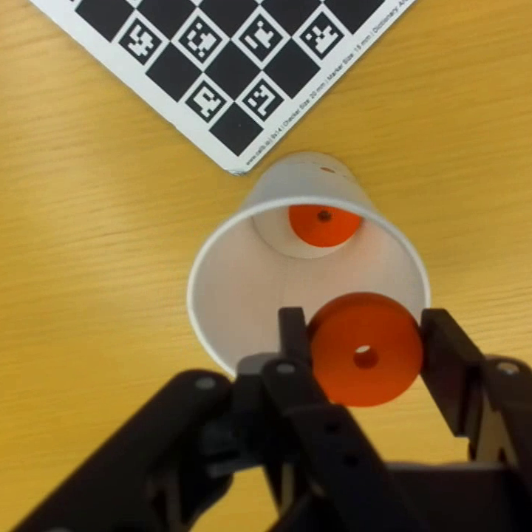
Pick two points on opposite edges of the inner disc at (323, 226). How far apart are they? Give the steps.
True span ~ 3.6 cm
Edges: (290, 226), (360, 226)
Span in pixels = 360 - 290 = 70 px
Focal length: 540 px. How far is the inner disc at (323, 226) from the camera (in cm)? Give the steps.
Depth = focal length * true span / span in pixels = 540 * 3.6 / 70 = 27.8 cm
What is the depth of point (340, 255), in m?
0.300
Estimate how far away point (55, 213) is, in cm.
31.3
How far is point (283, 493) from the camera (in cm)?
11.0
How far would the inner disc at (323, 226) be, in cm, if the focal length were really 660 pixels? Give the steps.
Depth = focal length * true span / span in pixels = 660 * 3.6 / 70 = 33.9 cm
